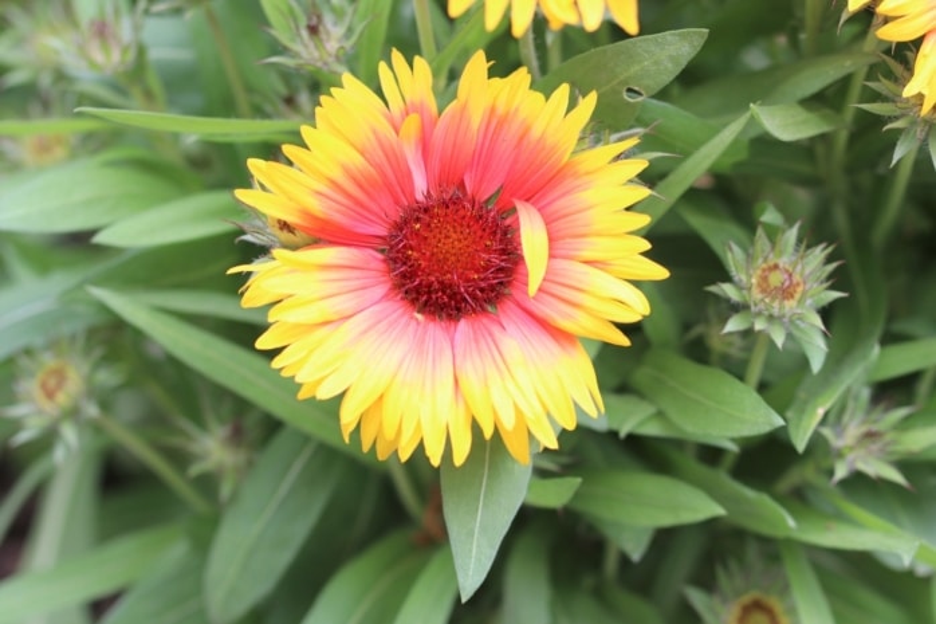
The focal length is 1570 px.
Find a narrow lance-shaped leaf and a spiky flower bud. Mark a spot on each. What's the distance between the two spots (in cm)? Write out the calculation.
Narrow lance-shaped leaf: at (231, 368), depth ≈ 31.7 cm
Spiky flower bud: at (781, 290), depth ≈ 28.3 cm
Offset across the image ≈ 10.5 cm
Depth offset = 31.7 - 28.3 = 3.4 cm
Distance = √(offset across the image² + depth offset²) = √(10.5² + 3.4²) = 11.0 cm
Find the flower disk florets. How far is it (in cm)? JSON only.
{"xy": [451, 256], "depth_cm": 29.4}
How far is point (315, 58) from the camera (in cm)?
29.8
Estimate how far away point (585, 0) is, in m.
0.259
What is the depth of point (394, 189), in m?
0.284
